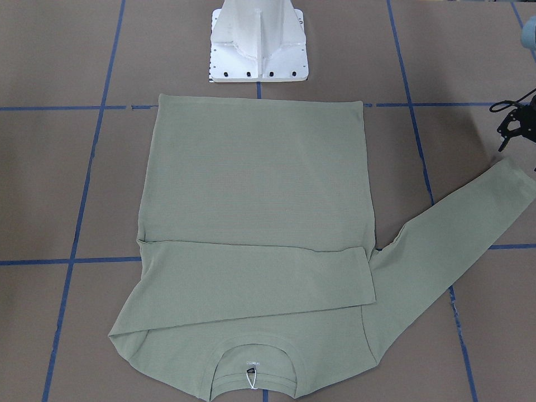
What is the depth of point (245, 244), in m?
0.835
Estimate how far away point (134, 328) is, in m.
0.748
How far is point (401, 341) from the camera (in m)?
0.772
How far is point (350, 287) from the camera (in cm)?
80.9
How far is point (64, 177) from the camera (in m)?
0.888
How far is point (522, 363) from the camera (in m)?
0.760
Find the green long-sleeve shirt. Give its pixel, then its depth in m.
(264, 277), 0.808 m
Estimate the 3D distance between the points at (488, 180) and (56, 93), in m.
1.101
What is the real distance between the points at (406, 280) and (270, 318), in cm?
29.8
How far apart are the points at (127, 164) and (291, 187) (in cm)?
39.3
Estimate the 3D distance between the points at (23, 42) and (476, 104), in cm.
124.3
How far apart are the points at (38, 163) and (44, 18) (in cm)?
47.8
